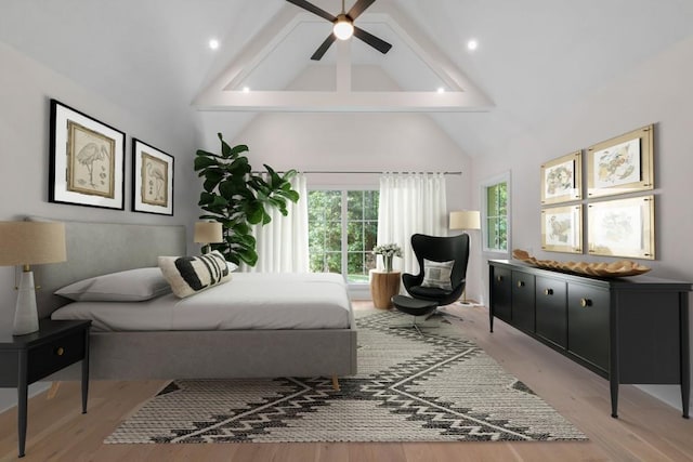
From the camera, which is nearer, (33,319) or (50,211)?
(33,319)

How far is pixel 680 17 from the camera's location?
2.14m

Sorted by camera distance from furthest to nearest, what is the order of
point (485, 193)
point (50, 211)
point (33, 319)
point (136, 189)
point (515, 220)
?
point (485, 193)
point (515, 220)
point (136, 189)
point (50, 211)
point (33, 319)

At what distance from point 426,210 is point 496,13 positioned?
9.33 feet

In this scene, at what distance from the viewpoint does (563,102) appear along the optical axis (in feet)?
11.1

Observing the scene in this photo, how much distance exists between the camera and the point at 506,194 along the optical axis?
15.8 feet

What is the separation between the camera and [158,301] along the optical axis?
2404 mm

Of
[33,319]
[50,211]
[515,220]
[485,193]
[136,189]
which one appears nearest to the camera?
[33,319]

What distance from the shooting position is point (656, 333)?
6.81 feet

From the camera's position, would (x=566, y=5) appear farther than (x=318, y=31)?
No

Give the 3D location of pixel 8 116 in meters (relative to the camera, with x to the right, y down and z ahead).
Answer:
(-2.01, -0.68, 2.07)

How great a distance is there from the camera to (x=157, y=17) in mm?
2902

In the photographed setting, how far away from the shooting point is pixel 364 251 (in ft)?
18.9

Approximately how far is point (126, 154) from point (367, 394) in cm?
296

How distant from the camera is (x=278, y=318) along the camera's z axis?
2326 millimetres

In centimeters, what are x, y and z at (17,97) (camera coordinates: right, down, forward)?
(-200, -81, 213)

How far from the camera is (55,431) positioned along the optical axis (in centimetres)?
196

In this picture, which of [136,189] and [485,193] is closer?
[136,189]

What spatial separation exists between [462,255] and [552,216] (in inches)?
49.4

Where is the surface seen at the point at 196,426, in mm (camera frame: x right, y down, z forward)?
(-859, 1122, 2002)

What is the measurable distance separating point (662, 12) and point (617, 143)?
0.88 meters

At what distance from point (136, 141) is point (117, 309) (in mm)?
1800

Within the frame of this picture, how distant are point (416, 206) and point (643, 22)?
343cm
